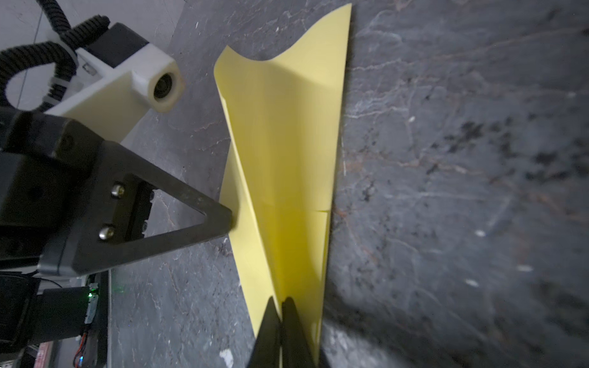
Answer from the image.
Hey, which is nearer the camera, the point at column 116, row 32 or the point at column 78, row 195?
point at column 78, row 195
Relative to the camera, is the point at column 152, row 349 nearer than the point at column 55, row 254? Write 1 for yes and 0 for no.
0
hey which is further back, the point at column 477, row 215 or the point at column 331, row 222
point at column 331, row 222
